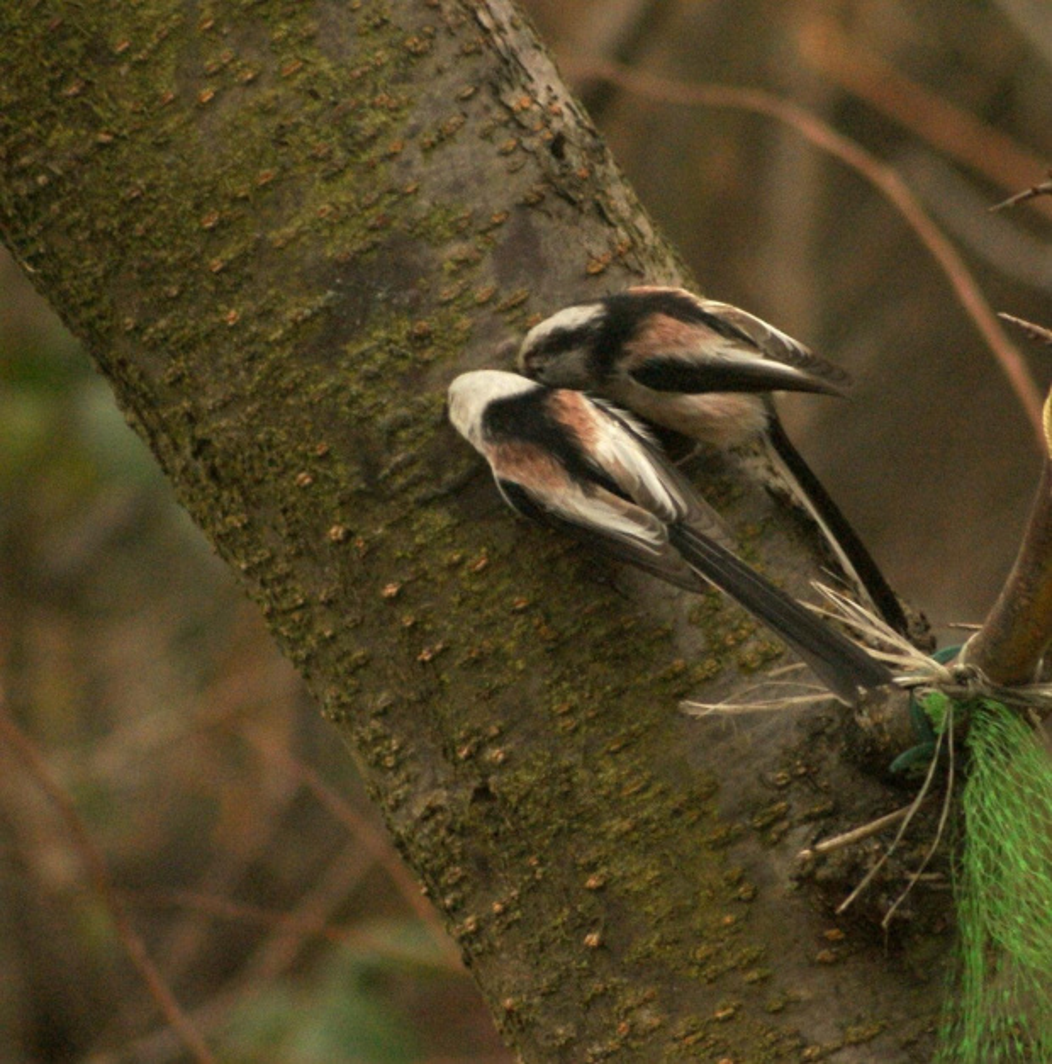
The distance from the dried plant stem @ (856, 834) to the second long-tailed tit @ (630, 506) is four inches.
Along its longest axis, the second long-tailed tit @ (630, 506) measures five inches.
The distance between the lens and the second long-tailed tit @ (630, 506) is twenty-one inches.
